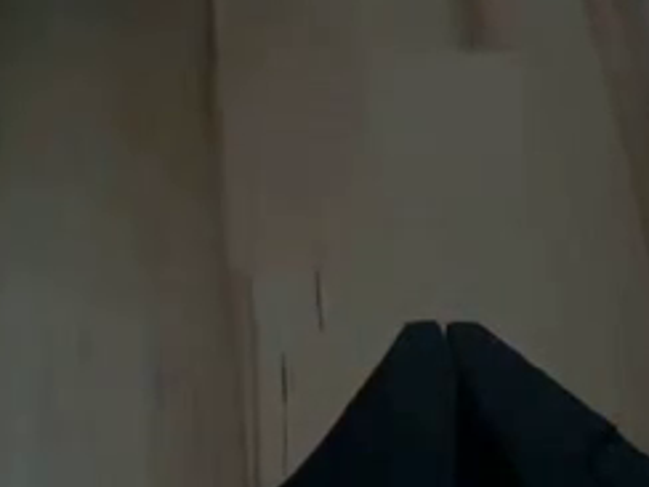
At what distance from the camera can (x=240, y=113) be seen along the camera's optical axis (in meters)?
0.228

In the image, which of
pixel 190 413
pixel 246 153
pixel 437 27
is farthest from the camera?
pixel 437 27

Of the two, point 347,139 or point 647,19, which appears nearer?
point 347,139

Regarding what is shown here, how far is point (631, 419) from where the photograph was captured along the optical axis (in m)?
0.212

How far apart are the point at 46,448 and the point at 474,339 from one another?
122 mm

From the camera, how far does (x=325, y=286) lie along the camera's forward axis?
213 millimetres

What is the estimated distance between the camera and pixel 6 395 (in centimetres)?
19.2

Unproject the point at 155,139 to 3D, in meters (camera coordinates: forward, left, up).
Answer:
(0.221, 0.043, 0.027)

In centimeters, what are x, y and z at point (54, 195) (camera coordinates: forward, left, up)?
(21.1, 6.5, 1.2)

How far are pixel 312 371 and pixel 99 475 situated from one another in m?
0.052

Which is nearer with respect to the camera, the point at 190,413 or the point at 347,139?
the point at 190,413

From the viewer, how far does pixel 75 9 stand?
0.232 meters

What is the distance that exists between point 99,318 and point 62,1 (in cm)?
9.0

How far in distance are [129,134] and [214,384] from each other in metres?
0.068

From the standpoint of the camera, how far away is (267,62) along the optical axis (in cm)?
23.5

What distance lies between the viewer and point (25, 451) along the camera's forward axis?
0.188m

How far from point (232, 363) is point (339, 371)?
0.025 meters

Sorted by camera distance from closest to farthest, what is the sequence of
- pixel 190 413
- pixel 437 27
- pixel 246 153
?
pixel 190 413 < pixel 246 153 < pixel 437 27

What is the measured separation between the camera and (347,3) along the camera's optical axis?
0.246 m

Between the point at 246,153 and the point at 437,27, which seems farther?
the point at 437,27

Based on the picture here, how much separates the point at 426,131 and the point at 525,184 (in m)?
0.031

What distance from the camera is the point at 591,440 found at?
0.073 metres

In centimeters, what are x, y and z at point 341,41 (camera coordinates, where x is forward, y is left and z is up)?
(24.1, -0.5, 5.7)
